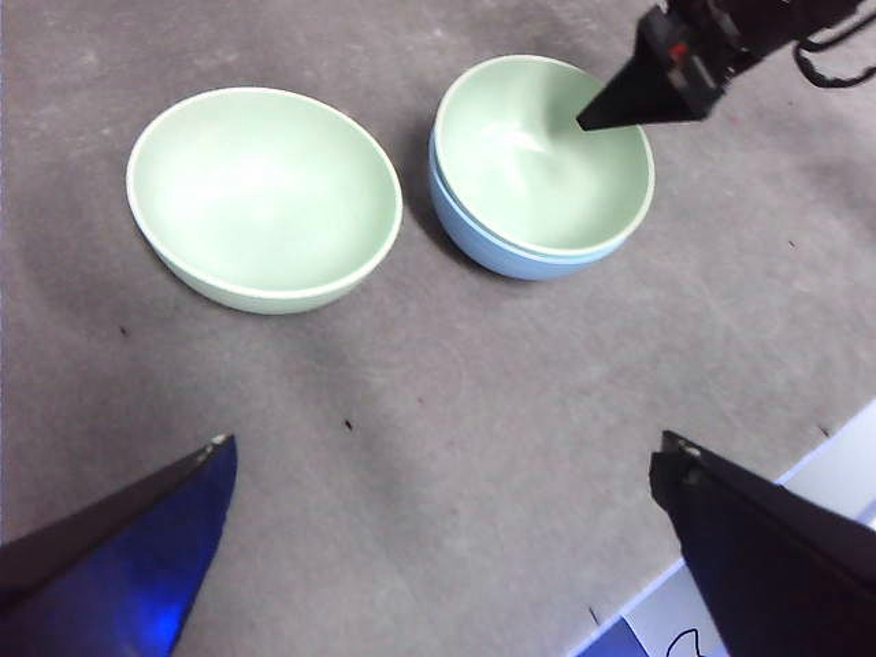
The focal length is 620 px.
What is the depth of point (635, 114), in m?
0.380
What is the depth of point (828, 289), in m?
0.498
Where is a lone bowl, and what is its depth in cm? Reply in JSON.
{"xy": [263, 195], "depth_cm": 37.6}
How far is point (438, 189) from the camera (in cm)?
36.5
